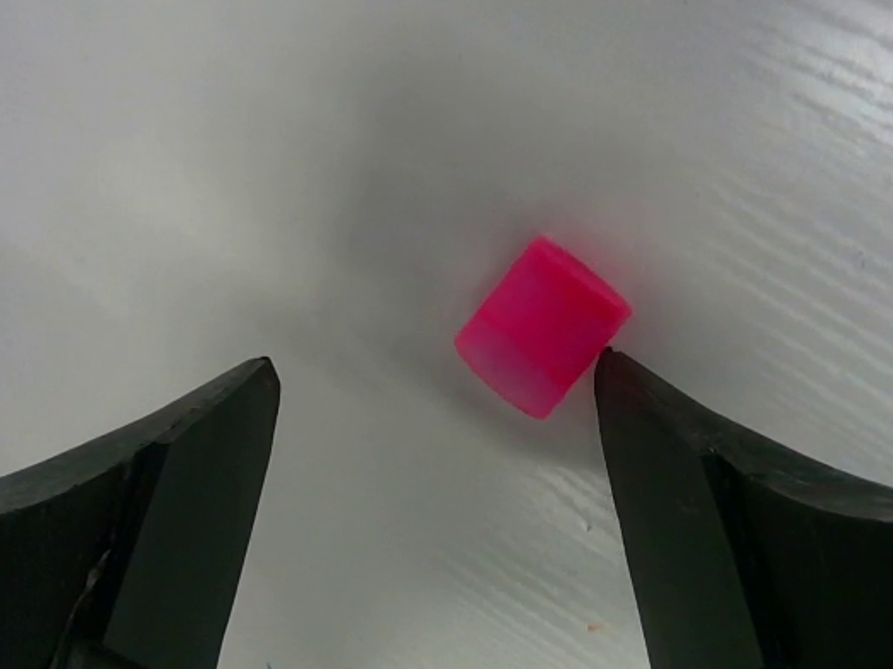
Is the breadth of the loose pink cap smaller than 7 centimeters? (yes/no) Yes.
